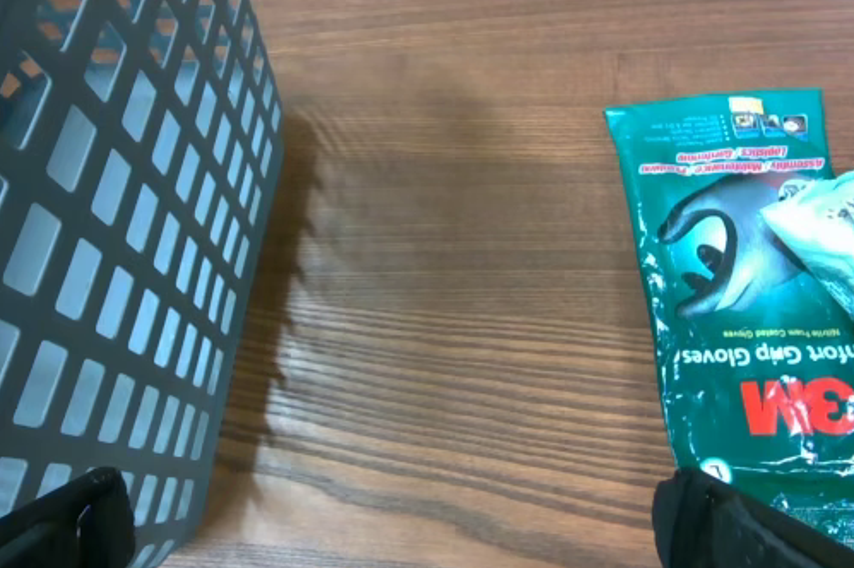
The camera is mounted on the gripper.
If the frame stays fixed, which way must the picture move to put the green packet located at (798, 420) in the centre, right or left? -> Left.
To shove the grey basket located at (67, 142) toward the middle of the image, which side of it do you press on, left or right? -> Left.
